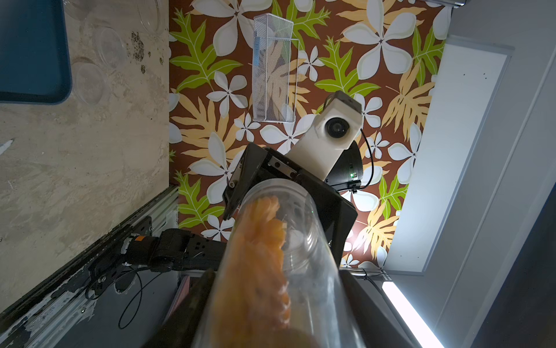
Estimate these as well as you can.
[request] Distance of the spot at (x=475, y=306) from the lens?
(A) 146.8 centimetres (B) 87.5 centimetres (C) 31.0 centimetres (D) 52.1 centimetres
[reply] A
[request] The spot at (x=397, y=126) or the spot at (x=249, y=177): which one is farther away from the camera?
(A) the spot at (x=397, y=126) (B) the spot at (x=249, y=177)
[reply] A
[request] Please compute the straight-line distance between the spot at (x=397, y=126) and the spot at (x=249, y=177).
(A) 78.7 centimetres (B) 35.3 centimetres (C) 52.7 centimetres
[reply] A
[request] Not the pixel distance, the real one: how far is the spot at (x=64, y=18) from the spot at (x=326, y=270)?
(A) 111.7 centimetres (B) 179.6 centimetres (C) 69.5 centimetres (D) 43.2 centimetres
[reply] D
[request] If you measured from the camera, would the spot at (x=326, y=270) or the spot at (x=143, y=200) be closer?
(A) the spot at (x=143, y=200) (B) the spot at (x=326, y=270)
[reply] B
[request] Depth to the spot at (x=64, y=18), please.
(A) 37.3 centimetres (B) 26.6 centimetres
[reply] B
